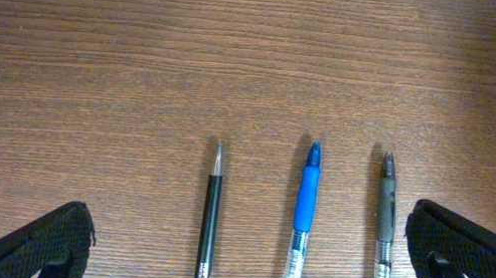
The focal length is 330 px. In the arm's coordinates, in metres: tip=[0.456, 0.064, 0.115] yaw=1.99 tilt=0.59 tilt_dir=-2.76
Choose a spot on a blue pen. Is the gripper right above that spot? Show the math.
Blue pen: pixel (307, 198)
Spot straight below the gripper: (248, 178)
Gap right in the picture ≈ 0.038 m
Gap up in the picture ≈ -0.010 m
Picture right, in the arm's axes = (cos(yaw), sin(yaw)) = (cos(1.99), sin(1.99)) = (-0.407, 0.913)
Picture up, in the arm's axes = (-sin(yaw), cos(yaw)) = (-0.913, -0.407)
Move = gap right * picture right + gap up * picture up = 0.038 * (-0.407, 0.913) + (-0.010) * (-0.913, -0.407) = (-0.006, 0.039) m
New position = tip + move = (0.456, 0.064) + (-0.006, 0.039) = (0.450, 0.103) m
Length of the move = sqrt((-0.006)^2 + 0.039^2) = 0.039 m
Lined up (within 0.02 m)? 0.039 >= 0.02, so no
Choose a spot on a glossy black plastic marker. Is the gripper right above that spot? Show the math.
Glossy black plastic marker: pixel (212, 194)
Spot straight below the gripper: (248, 178)
Gap right in the picture ≈ -0.022 m
Gap up in the picture ≈ -0.010 m
Picture right, in the arm's axes = (cos(yaw), sin(yaw)) = (cos(1.99), sin(1.99)) = (-0.407, 0.913)
Picture up, in the arm's axes = (-sin(yaw), cos(yaw)) = (-0.913, -0.407)
Move = gap right * picture right + gap up * picture up = -0.022 * (-0.407, 0.913) + (-0.010) * (-0.913, -0.407) = (0.018, -0.016) m
New position = tip + move = (0.456, 0.064) + (0.018, -0.016) = (0.474, 0.048) m
Length of the move = sqrt(0.018^2 + (-0.016)^2) = 0.024 m
Lined up (within 0.02 m)? 0.024 >= 0.02, so no
